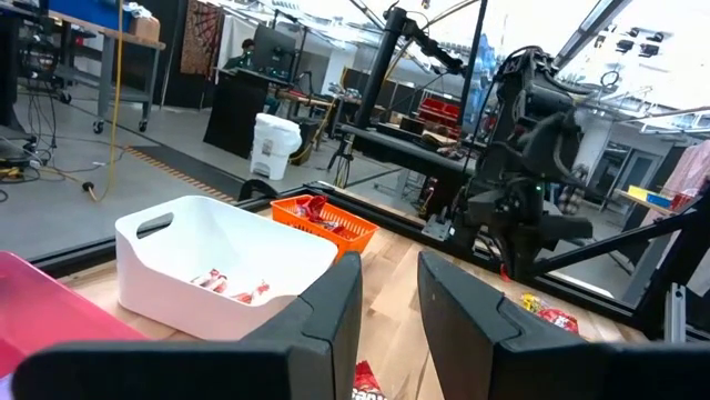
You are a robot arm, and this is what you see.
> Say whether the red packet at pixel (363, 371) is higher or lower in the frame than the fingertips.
Lower
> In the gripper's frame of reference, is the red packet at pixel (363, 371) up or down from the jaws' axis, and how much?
Down 204mm
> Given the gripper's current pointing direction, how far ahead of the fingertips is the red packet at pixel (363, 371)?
162mm
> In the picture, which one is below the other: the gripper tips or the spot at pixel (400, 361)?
The spot at pixel (400, 361)
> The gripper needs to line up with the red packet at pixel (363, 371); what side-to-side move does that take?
Left 6mm
